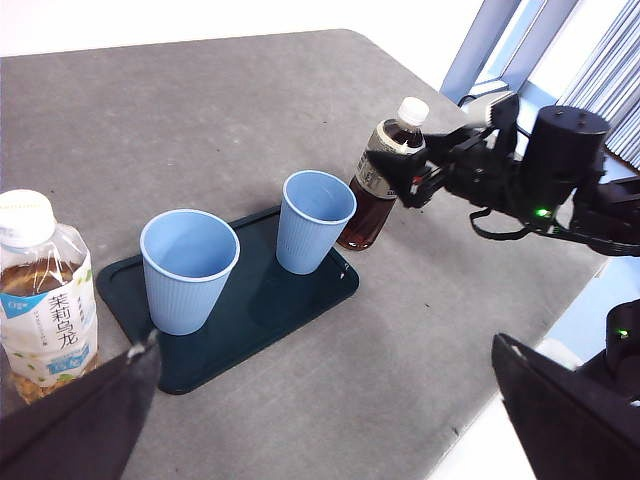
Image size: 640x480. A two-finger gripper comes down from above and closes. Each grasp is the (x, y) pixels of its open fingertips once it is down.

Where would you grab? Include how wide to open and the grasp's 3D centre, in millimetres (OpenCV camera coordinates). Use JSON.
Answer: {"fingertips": [[136, 255], [238, 268]], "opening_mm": 90, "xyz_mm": [-127, 20, 419]}

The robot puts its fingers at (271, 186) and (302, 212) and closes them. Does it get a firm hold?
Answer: Yes

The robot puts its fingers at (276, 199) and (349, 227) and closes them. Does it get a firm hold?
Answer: Yes

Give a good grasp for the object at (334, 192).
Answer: [[276, 199], [349, 229]]

